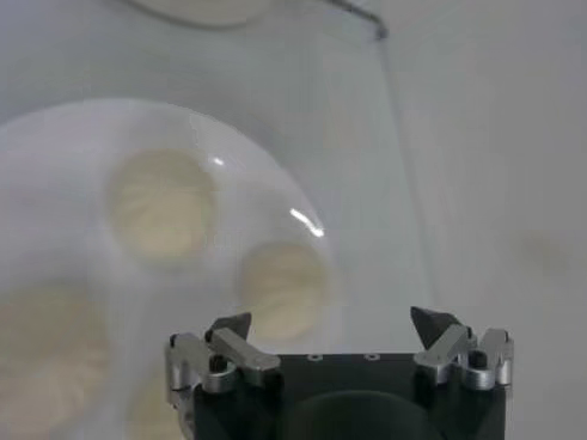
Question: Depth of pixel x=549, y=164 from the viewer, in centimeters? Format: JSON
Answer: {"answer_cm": 42.2}

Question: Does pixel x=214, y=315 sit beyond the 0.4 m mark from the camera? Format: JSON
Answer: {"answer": false}

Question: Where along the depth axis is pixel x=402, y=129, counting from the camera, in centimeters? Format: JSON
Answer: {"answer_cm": 55.0}

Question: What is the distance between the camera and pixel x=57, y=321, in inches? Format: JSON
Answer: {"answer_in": 9.9}

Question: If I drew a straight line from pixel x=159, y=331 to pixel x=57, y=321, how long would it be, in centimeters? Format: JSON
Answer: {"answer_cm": 6.4}

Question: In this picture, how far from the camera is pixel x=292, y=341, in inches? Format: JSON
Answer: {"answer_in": 13.6}

